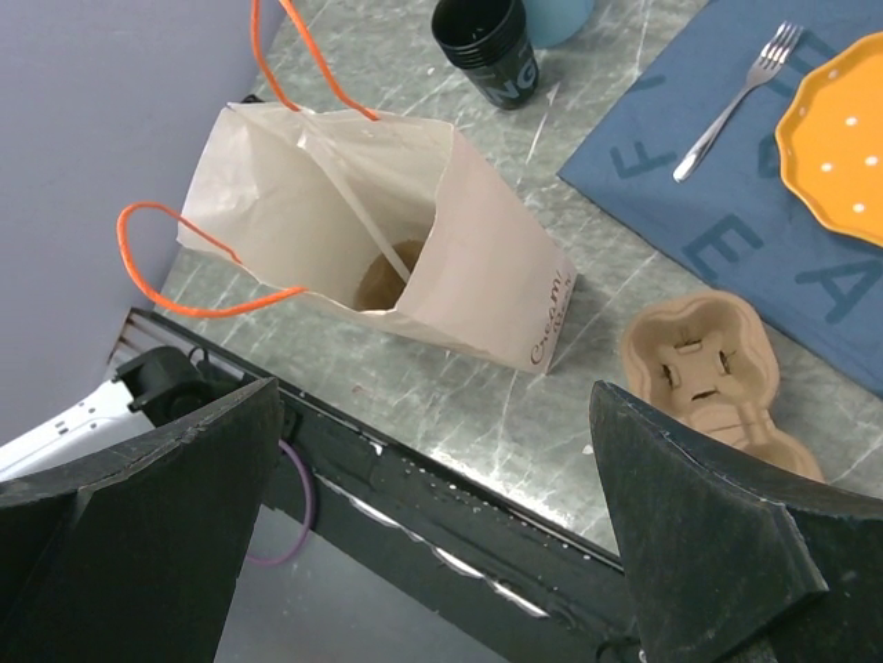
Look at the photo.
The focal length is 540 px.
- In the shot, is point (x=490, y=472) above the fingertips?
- No.
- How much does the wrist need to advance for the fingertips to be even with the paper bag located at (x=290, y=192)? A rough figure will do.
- Approximately 30 cm.
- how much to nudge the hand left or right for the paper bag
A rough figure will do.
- Just about 14 cm left.
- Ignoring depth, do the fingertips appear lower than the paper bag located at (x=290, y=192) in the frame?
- Yes.
